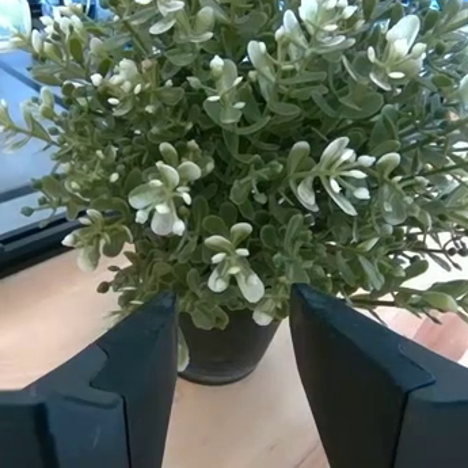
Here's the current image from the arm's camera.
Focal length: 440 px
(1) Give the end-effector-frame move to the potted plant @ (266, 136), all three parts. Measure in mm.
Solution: right by 14; up by 35; forward by 47
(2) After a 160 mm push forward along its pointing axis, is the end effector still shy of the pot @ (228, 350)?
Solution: no
